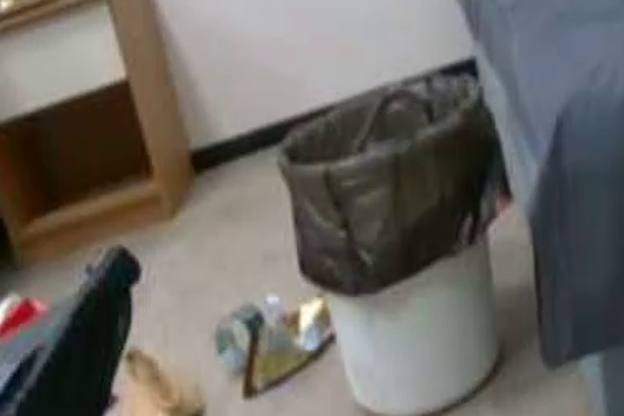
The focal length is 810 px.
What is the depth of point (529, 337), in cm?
106.6
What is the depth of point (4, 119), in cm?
182.6
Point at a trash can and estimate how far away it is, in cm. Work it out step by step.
Location: (397, 172)
Endpoints: (305, 272), (486, 236)
Apparent size = √((486 - 305)² + (272 - 236)²) = 185 px
Physical size ≈ 21.5 cm
Distance = focal length · physical size / apparent size = 810 · 21.5 / 185 = 94.1 cm
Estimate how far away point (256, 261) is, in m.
1.55
